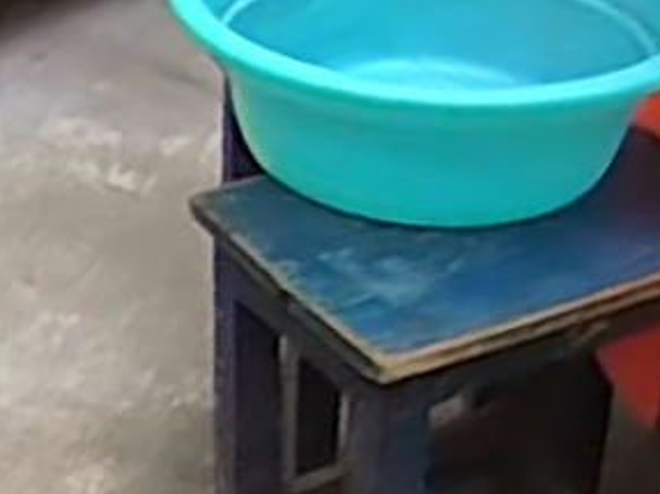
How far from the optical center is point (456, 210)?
101.6 cm

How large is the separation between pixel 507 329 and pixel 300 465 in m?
0.288

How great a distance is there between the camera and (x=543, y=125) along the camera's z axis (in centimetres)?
92.8

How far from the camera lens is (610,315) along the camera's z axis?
948 mm

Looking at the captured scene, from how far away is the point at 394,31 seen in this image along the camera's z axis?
1144 millimetres

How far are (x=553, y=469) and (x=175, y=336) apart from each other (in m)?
0.427

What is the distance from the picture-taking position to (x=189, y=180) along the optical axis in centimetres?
186.5

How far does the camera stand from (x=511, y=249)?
3.186ft

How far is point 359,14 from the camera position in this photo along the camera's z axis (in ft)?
3.738

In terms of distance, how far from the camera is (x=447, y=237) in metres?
0.966

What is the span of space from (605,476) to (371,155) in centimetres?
48.8

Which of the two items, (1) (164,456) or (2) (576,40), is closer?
(2) (576,40)

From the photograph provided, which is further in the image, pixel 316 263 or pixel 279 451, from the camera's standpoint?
pixel 279 451

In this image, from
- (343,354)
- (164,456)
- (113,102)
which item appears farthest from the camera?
(113,102)

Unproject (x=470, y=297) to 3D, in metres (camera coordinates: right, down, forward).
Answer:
(0.081, 0.029, 0.911)

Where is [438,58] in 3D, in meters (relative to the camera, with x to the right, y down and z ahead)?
(0.079, -0.139, 1.155)

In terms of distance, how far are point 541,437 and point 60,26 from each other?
1147 millimetres

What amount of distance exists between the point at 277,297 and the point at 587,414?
43.4 centimetres

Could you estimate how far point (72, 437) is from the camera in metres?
1.421

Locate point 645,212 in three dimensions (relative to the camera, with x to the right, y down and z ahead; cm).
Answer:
(20.2, -2.2, 102.0)

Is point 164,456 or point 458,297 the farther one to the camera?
point 164,456

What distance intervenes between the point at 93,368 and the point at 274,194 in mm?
577

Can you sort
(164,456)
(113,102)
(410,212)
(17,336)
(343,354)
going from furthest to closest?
1. (113,102)
2. (17,336)
3. (164,456)
4. (410,212)
5. (343,354)
